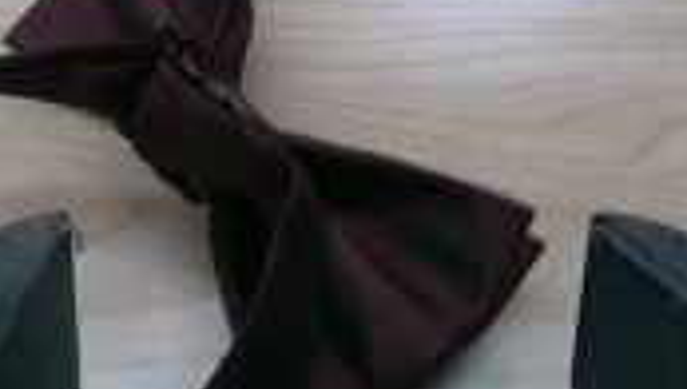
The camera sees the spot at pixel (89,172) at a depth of 17 cm.
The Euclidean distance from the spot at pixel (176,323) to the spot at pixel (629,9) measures 12 cm.
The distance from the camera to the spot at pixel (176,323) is 16 cm.
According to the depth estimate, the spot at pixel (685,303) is 8 cm from the camera.
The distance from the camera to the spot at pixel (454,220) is 15 cm.
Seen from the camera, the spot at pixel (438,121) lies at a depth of 18 cm.
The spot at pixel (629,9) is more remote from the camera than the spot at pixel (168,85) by 6 cm.
